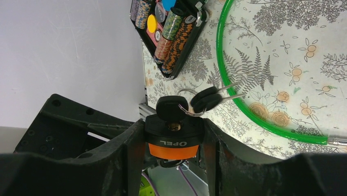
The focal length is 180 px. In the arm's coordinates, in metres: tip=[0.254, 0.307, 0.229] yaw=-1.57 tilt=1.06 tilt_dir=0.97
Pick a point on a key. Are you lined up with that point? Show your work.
Key: pixel (167, 108)
Where the gripper would land, going straight down: (296, 82)
Offset right in the image ≈ 0.012 m, ignoring height (the point only appears left of the landing spot because of the viewpoint)
Offset up in the image ≈ 0.021 m, ignoring height (the point only appears below the landing spot because of the viewpoint)
Image right, in the arm's axes = (cos(yaw), sin(yaw)) = (cos(-1.57), sin(-1.57)) = (0.001, -1.000)
Image up, in the arm's axes = (-sin(yaw), cos(yaw)) = (1.000, 0.001)
Move = offset right * image right + offset up * image up = 0.012 * (0.001, -1.000) + 0.021 * (1.000, 0.001) = (0.021, -0.012) m
Goal = tip + move = (0.254, 0.307) + (0.021, -0.012) = (0.275, 0.295) m
Distance to move = sqrt(0.021^2 + (-0.012)^2) = 0.024 m
Lined up (within 0.02 m)? 0.024 >= 0.02, so no
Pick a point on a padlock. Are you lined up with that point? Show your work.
Padlock: pixel (174, 140)
Where the gripper would land, going straight down: (296, 82)
Offset right in the image ≈ 0.020 m, ignoring height (the point only appears left of the landing spot because of the viewpoint)
Offset up in the image ≈ -0.002 m
Image right, in the arm's axes = (cos(yaw), sin(yaw)) = (cos(-1.57), sin(-1.57)) = (0.001, -1.000)
Image up, in the arm's axes = (-sin(yaw), cos(yaw)) = (1.000, 0.001)
Move = offset right * image right + offset up * image up = 0.020 * (0.001, -1.000) + (-0.002) * (1.000, 0.001) = (-0.002, -0.020) m
Goal = tip + move = (0.254, 0.307) + (-0.002, -0.020) = (0.252, 0.287) m
Distance to move = sqrt((-0.002)^2 + (-0.020)^2) = 0.02010 m
Lined up (within 0.02 m)? 0.02010 >= 0.02, so no
